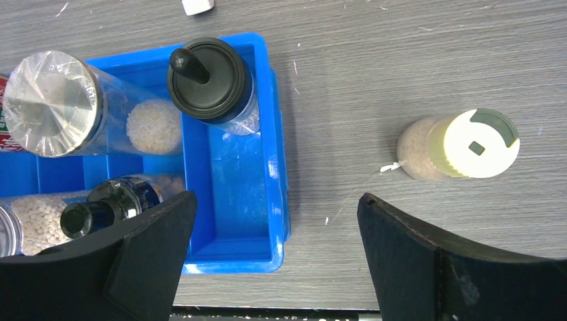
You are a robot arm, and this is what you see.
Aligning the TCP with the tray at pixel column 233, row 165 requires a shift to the left.
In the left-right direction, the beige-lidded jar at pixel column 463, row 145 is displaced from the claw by 12.6 cm to the right.
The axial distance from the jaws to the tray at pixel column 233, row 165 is 12.5 cm.
